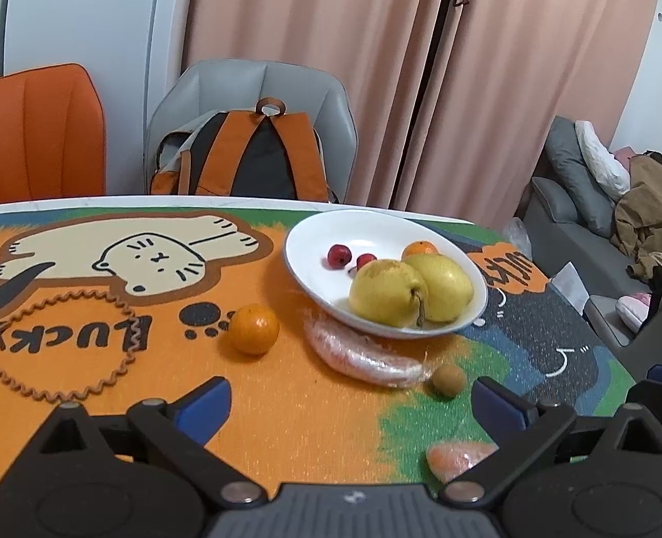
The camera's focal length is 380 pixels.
Q: How much more depth does pixel (256, 113) have than the counter covering at (306, 410)? In centimetres, please. Format: JSON
A: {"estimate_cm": 51.4}
Q: Quick sanity check: pixel (143, 380) more than 15 cm out from the camera? Format: JSON
A: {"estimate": true}
Q: what depth is pixel (249, 90) at
In centimetres, please. Format: JSON
A: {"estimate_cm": 82.5}
Q: Could you figure out which of pixel (35, 195) and pixel (508, 313) is farther away? Format: JSON
A: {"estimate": "pixel (35, 195)"}
Q: Is pixel (387, 281) further away from the camera than pixel (518, 465)? Format: JSON
A: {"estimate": true}
